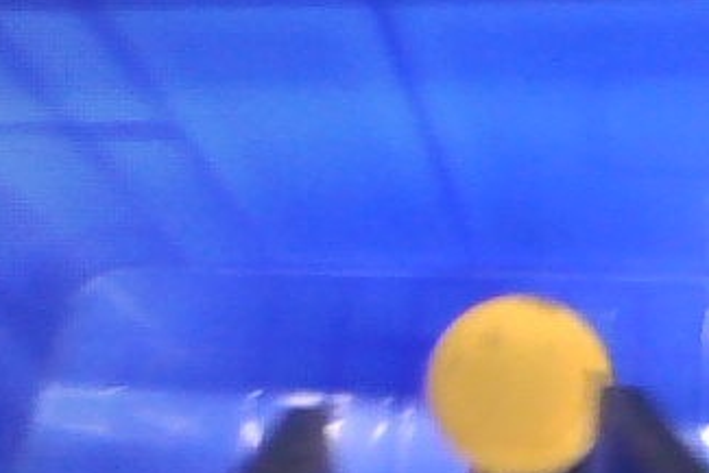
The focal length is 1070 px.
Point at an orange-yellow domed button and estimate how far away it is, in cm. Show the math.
Location: (518, 369)
Edges: (471, 308), (574, 463)
Span in pixels = sqrt((574 - 471)^2 + (463 - 308)^2) = 186 px
Actual span ≈ 3.7 cm
Distance = focal length * actual span / span in pixels = 1070 * 3.7 / 186 = 21.3 cm
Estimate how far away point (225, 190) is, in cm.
27.2
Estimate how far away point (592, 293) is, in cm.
29.3
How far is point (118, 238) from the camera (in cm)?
30.1
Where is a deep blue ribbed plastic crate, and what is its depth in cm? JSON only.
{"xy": [153, 120], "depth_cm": 24.8}
